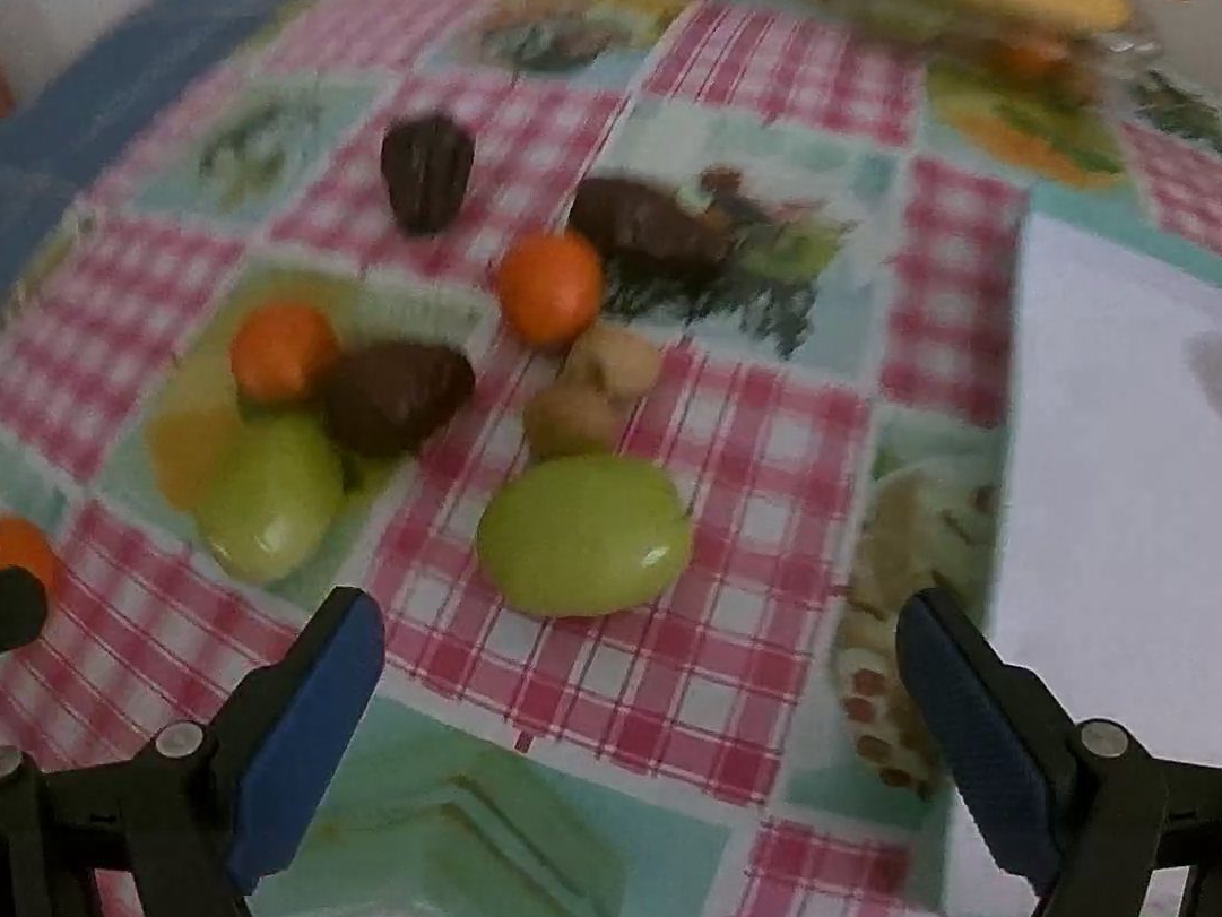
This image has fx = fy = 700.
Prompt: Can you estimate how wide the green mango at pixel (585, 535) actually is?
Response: 0.049 m.

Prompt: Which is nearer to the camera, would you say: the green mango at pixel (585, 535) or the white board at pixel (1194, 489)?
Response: The green mango.

